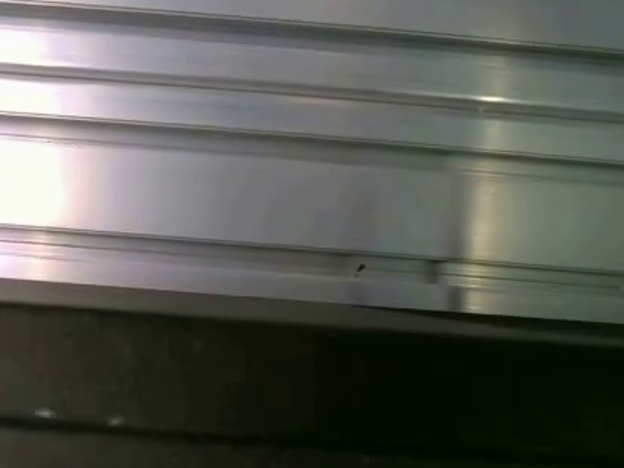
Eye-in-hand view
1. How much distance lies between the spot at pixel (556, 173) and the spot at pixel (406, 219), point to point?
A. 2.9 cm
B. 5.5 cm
B
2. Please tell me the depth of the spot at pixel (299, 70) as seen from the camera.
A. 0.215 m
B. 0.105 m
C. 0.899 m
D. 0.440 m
A
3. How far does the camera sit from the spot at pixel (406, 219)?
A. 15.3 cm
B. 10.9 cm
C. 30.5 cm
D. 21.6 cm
D
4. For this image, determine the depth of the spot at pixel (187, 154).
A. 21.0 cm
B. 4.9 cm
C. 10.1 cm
A
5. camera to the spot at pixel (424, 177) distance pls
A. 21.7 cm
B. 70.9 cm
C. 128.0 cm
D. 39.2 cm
A
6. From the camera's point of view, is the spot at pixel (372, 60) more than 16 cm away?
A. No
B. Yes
B
